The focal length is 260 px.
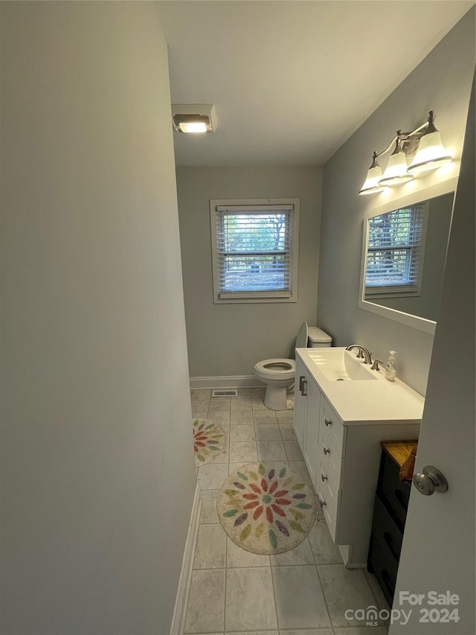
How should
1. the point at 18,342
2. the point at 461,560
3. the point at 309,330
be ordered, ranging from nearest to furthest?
the point at 18,342
the point at 461,560
the point at 309,330

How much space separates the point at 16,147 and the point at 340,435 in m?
1.40

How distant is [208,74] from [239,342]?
2.34 m

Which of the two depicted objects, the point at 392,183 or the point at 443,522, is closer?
the point at 443,522

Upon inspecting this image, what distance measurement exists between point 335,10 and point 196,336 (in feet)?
8.69

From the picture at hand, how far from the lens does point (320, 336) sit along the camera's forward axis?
8.25 feet

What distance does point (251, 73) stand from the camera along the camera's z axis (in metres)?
1.36

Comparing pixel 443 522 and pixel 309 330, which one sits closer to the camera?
pixel 443 522

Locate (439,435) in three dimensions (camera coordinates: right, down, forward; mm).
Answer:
(501, 294, 635)

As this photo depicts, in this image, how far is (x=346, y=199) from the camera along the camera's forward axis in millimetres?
2123

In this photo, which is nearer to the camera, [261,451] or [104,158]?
[104,158]

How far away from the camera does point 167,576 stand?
3.27 feet

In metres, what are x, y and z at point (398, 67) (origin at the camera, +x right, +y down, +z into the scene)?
(0.82, -1.28, 1.31)

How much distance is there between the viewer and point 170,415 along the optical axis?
43.8 inches

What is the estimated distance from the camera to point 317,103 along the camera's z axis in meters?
1.62

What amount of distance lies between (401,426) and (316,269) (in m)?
2.04

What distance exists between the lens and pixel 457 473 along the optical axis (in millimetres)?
578

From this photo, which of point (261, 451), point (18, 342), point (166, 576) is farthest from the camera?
point (261, 451)

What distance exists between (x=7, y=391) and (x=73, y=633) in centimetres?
51

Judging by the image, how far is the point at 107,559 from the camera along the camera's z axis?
592 millimetres

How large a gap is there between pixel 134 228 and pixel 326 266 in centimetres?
223

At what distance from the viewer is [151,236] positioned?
3.07 ft

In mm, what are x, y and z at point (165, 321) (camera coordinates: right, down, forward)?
(-306, 19, 1078)
